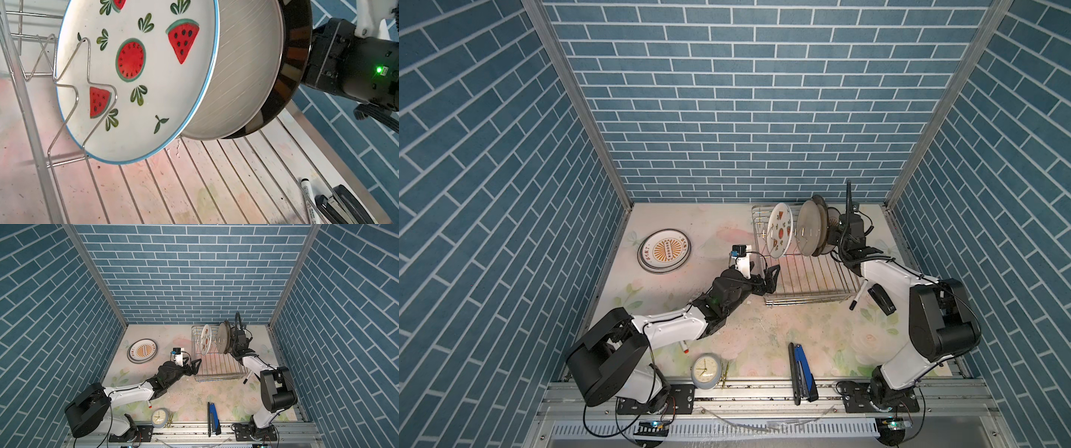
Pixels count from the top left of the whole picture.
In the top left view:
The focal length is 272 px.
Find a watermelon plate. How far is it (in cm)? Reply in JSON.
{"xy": [137, 49], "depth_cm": 26.6}
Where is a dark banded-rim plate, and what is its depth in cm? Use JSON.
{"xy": [294, 32], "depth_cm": 27.4}
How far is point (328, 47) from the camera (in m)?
0.243
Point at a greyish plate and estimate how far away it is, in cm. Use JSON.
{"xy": [242, 57], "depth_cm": 29.7}
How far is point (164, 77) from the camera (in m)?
0.243
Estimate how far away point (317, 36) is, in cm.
25.4
